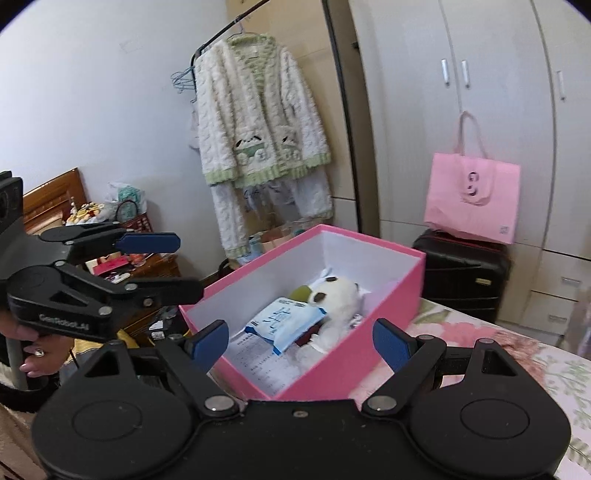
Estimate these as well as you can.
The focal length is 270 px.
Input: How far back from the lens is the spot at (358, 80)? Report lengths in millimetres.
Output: 1061 millimeters
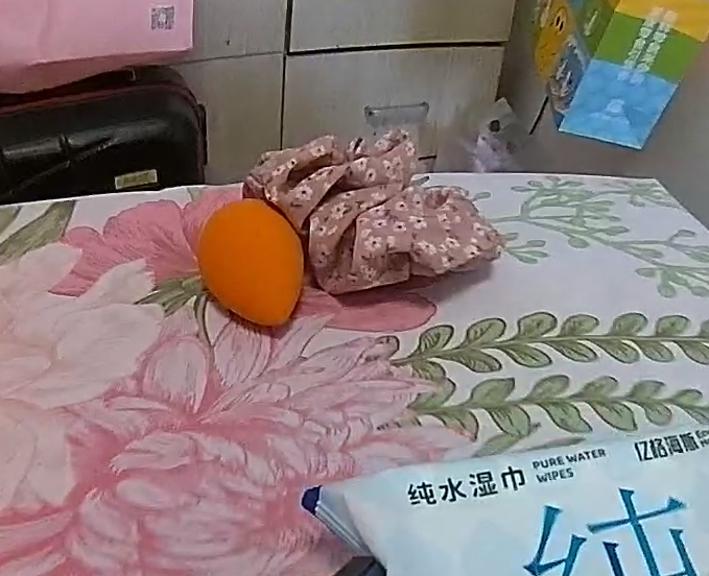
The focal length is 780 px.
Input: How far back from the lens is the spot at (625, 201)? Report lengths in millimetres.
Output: 408 millimeters
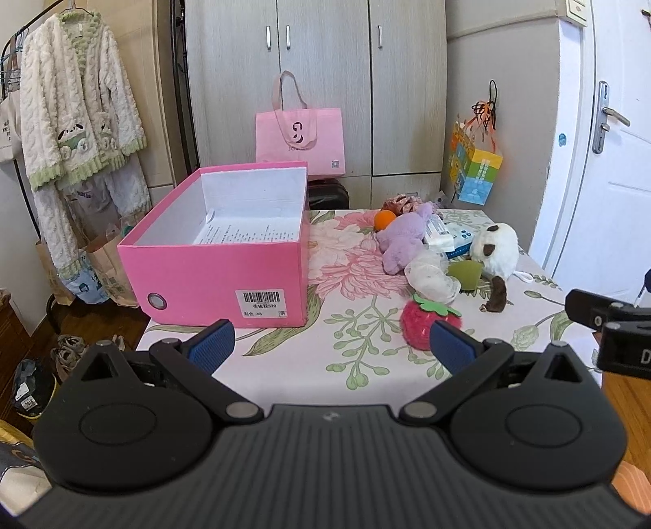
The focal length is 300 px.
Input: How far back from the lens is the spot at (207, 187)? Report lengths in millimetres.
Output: 524 millimeters
